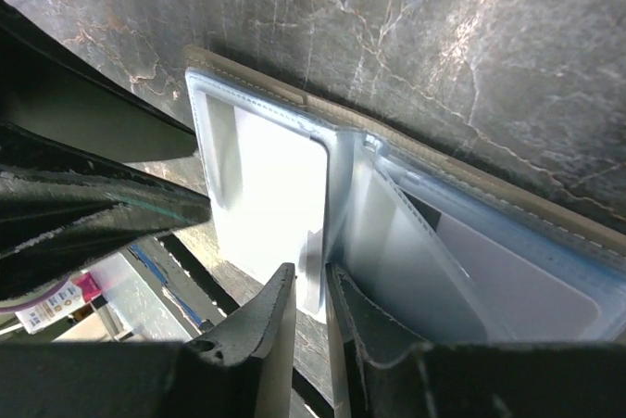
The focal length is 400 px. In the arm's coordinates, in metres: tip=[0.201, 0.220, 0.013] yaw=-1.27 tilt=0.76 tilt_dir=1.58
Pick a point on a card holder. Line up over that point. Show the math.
Card holder: pixel (320, 199)
Spot straight below the gripper: (325, 259)
Gap right in the picture ≈ 0.006 m
Gap up in the picture ≈ 0.037 m
Picture right, in the arm's axes = (cos(yaw), sin(yaw)) = (cos(-1.27), sin(-1.27)) = (0.296, -0.955)
Picture up, in the arm's axes = (-sin(yaw), cos(yaw)) = (0.955, 0.296)
Move = gap right × picture right + gap up × picture up = 0.006 × (0.296, -0.955) + 0.037 × (0.955, 0.296) = (0.037, 0.005) m
Goal = tip + move = (0.201, 0.220) + (0.037, 0.005) = (0.238, 0.225) m
Length of the move = √(0.037² + 0.005²) = 0.037 m
Lined up before the move (within 0.02 m)? 0.037 ≥ 0.02, so no
